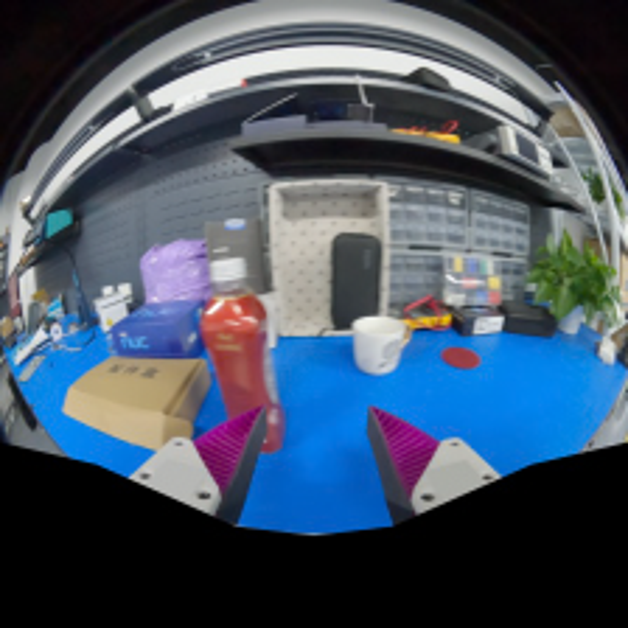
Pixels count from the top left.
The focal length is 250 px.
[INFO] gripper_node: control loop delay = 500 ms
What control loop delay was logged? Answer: The logged control loop delay was 500 ms.
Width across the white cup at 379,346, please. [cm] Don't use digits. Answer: Eight centimetres
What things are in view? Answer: There's a bottle of red liquid, a white mug, a cardboard box, a blue box, a purple bag, a red disc, a green plant, drawers and shelves.
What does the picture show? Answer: A gripper with two jaws reaches over a blue work surface holding a drink bottle, a mug and boxes, with shelves and storage drawers behind.
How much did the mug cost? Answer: Can't tell from a photo.
